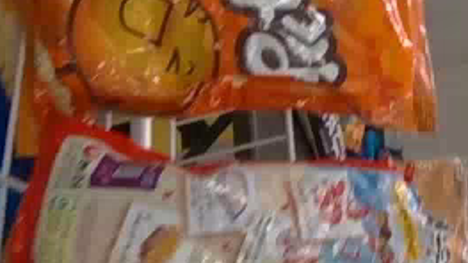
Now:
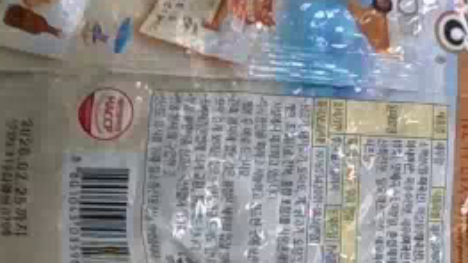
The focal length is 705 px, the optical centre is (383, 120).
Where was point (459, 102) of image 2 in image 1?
out of view
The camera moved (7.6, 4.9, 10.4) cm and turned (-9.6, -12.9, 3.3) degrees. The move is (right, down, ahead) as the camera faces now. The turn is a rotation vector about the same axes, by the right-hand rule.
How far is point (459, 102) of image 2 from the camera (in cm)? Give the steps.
In image 1: out of view, so can't triangulate
Estimated depth ≈ 21.5 cm
